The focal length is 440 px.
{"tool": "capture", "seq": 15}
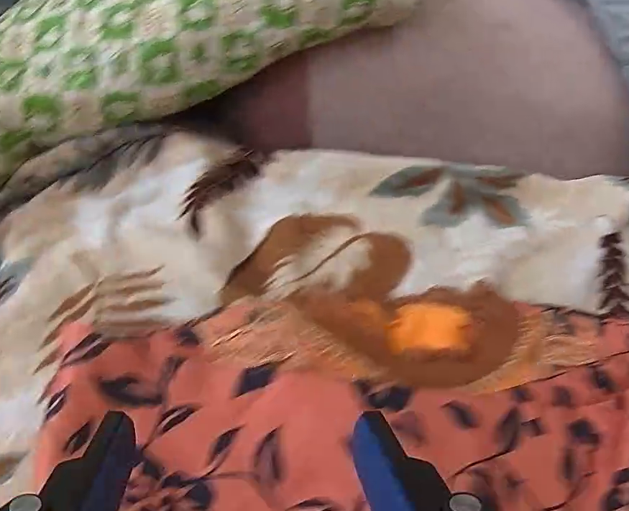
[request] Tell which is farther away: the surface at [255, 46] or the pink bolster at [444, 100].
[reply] The pink bolster at [444, 100]
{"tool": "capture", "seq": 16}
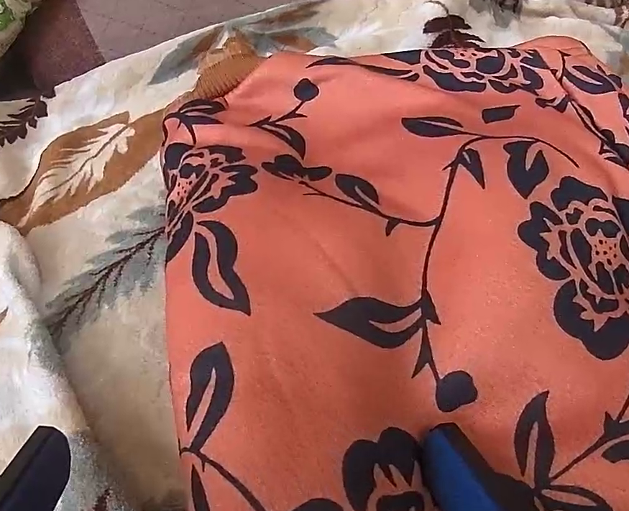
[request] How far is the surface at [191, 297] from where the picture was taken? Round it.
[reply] Approx. 12 centimeters
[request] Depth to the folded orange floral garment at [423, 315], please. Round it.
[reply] Approx. 12 centimeters
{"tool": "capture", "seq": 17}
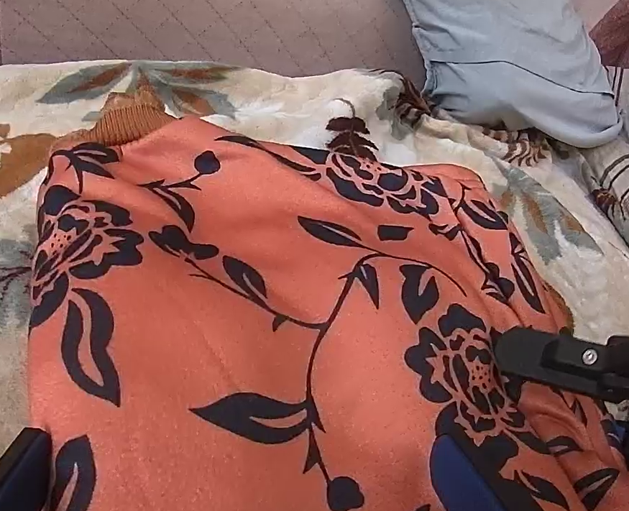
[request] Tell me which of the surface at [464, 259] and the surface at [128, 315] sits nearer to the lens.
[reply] The surface at [128, 315]
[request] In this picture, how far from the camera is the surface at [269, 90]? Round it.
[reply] Approx. 37 centimeters
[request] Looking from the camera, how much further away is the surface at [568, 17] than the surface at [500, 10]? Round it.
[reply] Approx. 11 centimeters
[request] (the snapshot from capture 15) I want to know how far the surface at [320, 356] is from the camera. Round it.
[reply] Approx. 25 centimeters
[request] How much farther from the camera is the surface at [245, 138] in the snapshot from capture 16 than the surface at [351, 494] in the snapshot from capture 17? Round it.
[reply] 7 centimeters
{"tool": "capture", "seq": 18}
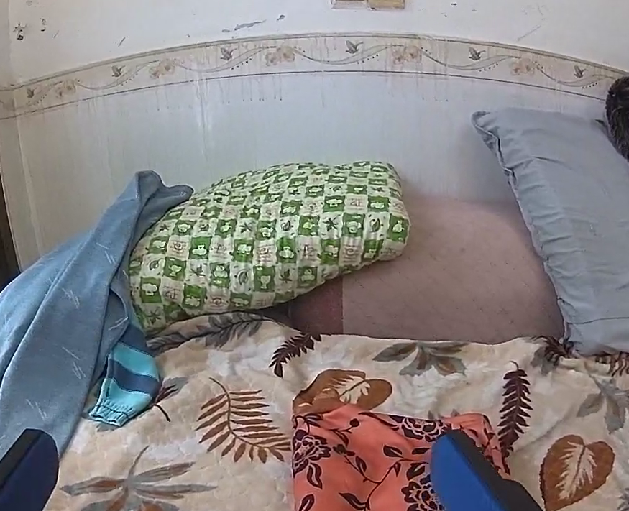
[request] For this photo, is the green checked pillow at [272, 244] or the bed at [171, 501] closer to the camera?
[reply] The bed
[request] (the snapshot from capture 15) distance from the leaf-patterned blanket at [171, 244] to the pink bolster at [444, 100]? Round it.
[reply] Approx. 33 centimeters
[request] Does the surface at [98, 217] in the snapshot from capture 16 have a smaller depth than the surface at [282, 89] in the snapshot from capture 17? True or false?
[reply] True
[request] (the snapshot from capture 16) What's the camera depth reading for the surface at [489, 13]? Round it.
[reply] Approx. 32 centimeters
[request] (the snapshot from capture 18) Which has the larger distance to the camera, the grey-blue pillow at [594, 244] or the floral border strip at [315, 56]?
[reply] The floral border strip
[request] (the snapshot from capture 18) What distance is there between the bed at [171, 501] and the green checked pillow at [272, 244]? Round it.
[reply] Approx. 44 centimeters
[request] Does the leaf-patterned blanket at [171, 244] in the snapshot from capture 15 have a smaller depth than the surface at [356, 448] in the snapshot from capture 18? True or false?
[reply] True
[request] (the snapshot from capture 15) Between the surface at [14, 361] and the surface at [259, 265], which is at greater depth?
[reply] The surface at [259, 265]
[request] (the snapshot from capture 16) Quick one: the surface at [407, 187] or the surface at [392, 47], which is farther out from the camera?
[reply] The surface at [392, 47]
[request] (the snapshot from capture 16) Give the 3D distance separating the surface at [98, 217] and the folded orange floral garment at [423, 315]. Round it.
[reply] Approx. 20 centimeters
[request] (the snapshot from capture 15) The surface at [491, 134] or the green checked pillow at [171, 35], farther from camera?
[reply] The surface at [491, 134]
